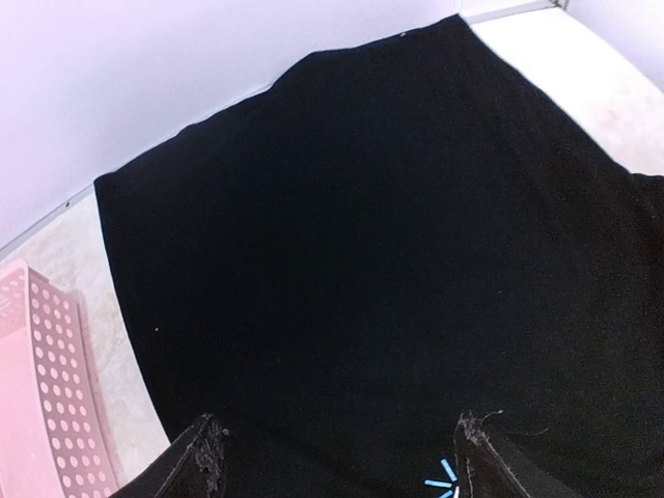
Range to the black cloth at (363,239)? 31.0 cm
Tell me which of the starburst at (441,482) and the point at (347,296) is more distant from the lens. the point at (347,296)
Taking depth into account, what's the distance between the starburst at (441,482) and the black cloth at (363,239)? 20.7 cm
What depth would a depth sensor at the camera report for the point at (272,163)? 35.4 cm
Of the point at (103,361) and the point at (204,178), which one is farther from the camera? the point at (204,178)
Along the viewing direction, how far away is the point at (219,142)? 37.5 cm
